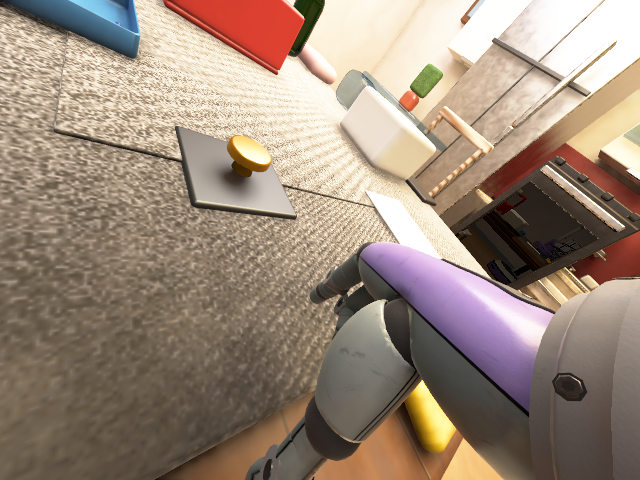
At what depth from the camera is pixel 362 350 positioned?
77 mm

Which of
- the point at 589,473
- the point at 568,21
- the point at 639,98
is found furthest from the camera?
the point at 639,98

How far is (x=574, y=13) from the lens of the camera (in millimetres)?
1724

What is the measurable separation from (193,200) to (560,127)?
2652 mm

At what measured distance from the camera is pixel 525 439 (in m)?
0.044

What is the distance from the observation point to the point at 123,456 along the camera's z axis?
0.406 feet

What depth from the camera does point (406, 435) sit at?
252 mm

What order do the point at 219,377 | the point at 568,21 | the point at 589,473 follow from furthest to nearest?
the point at 568,21
the point at 219,377
the point at 589,473

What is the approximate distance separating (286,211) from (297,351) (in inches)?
7.20

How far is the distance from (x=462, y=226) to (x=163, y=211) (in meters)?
2.433

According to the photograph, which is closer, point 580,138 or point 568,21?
point 568,21

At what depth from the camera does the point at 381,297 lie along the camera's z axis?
0.095m

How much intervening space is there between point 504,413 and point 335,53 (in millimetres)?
4151

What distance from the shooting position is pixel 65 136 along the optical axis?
0.708 feet

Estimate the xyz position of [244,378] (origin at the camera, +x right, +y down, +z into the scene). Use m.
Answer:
(-0.056, 0.102, 0.179)

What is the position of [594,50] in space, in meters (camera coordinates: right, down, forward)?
(1.860, -1.284, 1.649)

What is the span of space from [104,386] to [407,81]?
13.592 ft

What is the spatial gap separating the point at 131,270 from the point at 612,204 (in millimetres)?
2508

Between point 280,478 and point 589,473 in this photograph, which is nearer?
point 589,473

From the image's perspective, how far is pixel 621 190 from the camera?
6.360ft

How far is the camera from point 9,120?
0.641ft

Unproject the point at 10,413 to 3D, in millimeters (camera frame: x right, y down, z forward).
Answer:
(-143, 80, 112)

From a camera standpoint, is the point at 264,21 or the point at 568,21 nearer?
the point at 264,21
